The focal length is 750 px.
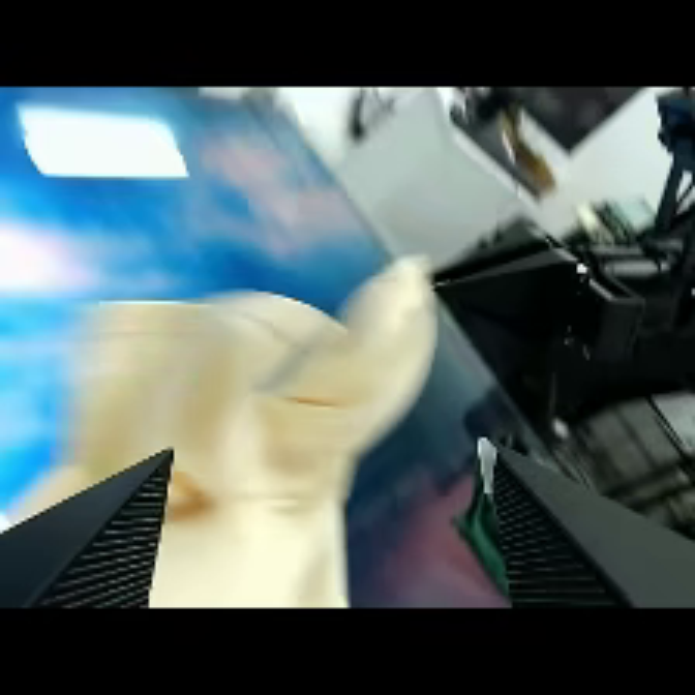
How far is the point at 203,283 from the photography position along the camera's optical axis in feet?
2.686

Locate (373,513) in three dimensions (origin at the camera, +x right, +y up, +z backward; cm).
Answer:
(5.4, -16.7, -80.9)

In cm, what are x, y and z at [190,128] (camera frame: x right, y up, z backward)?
(-17.8, 30.8, -99.4)

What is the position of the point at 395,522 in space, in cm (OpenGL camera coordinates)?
(7.9, -18.2, -82.8)

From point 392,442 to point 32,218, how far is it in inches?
18.83

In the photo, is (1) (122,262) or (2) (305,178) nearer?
(1) (122,262)

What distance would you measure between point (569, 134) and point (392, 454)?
9.026 feet

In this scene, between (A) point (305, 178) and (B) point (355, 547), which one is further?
(A) point (305, 178)

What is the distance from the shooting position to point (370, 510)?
2.653 ft

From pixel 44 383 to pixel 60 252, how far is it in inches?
6.03

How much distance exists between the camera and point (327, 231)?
1.098 meters

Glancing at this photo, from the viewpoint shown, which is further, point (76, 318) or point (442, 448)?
point (442, 448)

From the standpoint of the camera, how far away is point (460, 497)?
0.951 m

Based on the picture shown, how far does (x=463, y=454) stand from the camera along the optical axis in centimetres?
101.6

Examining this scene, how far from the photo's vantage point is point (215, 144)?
1.013 metres

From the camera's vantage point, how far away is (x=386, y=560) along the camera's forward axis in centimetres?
78.0

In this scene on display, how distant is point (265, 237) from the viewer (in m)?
0.965

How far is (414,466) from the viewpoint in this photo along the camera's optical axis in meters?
0.917

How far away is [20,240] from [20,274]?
0.121ft

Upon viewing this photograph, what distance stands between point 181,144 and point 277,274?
0.692 feet

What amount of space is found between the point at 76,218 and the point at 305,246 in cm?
36.4
